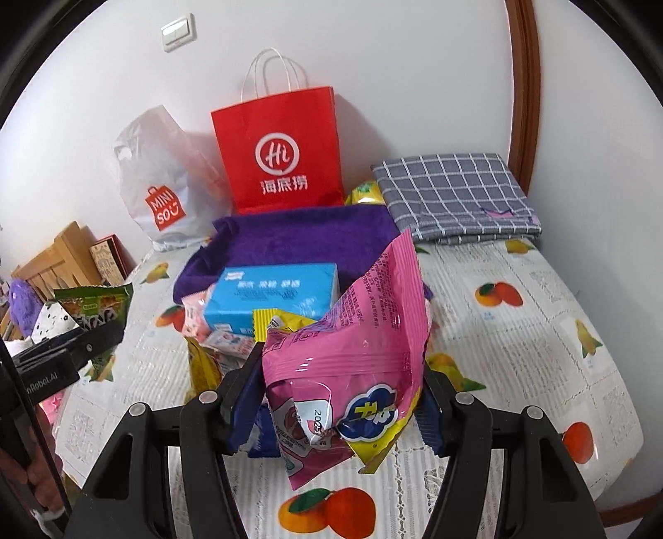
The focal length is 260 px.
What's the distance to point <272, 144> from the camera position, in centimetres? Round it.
41 centimetres.

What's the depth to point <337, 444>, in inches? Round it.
4 inches.

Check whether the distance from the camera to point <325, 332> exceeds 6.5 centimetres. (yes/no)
Yes.

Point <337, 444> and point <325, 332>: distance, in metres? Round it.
0.05 metres.

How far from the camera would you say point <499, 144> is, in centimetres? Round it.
48 centimetres.

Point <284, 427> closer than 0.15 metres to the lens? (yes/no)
Yes.

